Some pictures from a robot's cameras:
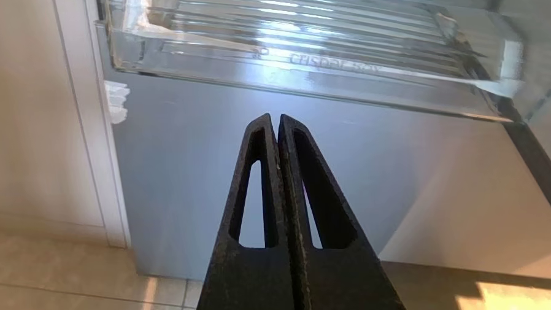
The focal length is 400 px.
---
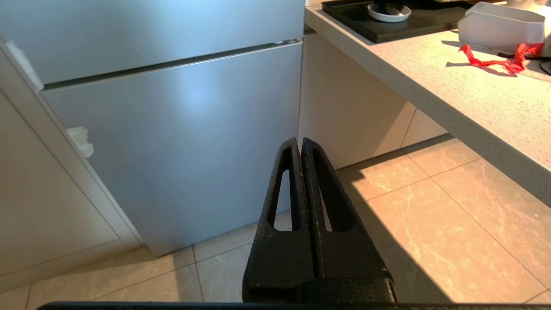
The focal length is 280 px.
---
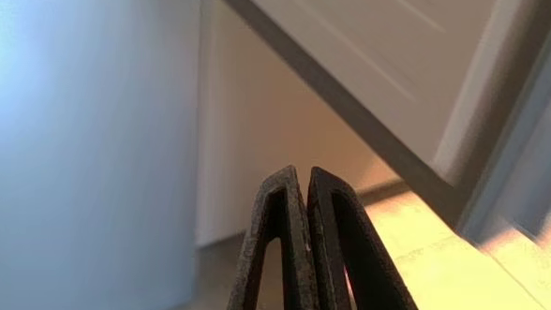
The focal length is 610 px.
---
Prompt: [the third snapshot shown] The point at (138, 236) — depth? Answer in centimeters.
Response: 106.2

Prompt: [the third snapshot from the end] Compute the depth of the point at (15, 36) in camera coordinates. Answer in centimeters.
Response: 66.3

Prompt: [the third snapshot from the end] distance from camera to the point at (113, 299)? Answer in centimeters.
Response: 106.8

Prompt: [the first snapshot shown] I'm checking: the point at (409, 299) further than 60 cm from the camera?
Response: yes

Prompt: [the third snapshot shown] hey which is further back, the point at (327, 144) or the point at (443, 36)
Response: point at (327, 144)

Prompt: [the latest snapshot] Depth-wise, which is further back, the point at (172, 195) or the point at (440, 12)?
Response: point at (172, 195)

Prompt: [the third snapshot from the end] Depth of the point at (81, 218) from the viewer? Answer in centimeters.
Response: 106.6

